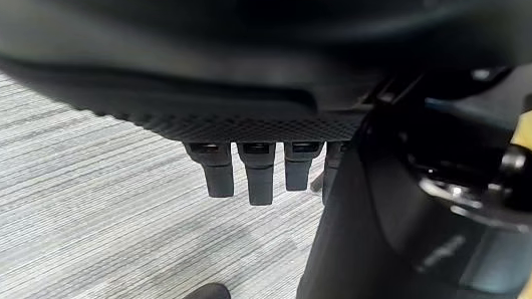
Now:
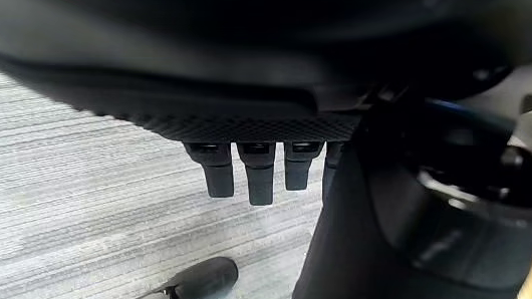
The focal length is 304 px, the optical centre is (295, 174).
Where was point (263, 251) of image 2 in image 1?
[251, 267]
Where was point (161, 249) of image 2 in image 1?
[147, 289]
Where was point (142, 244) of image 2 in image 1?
[127, 288]
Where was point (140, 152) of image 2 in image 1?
[107, 197]
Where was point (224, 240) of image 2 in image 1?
[210, 266]
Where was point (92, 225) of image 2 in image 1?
[72, 280]
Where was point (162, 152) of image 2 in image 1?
[130, 192]
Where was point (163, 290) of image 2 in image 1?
out of view
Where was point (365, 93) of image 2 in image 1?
on the gripper
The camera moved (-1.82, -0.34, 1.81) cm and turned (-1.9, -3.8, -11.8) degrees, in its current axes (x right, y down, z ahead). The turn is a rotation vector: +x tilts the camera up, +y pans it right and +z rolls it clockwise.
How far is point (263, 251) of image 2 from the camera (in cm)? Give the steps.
In image 1: (251, 267)
Lens distortion: small
Corrected for the turn = (251, 267) rotated by (1.9, 3.8, 11.8) degrees = (255, 247)
Parallax in x = 255 - 263 = -8 px, too small to triangulate
Estimated depth: about 59.2 cm
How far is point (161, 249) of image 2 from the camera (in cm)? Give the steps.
In image 1: (147, 289)
Lens distortion: small
Corrected for the turn = (147, 289) rotated by (1.9, 3.8, 11.8) degrees = (154, 245)
Parallax in x = 154 - 161 = -7 px, too small to triangulate
Estimated depth: about 54.4 cm
